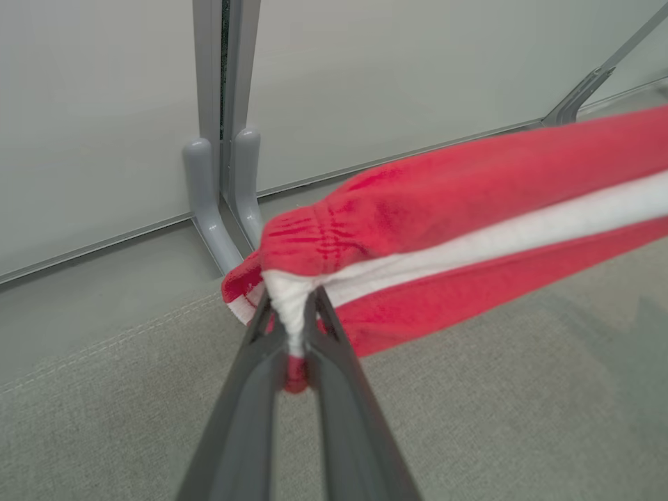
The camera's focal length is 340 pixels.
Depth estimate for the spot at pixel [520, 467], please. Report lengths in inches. 9in
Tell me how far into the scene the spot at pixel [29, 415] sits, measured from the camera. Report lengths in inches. 7in
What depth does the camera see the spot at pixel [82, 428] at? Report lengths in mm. 175mm
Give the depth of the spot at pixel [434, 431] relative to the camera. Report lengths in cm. 23cm
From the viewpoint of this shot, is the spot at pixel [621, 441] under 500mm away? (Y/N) Y
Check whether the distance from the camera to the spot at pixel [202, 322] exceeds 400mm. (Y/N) N
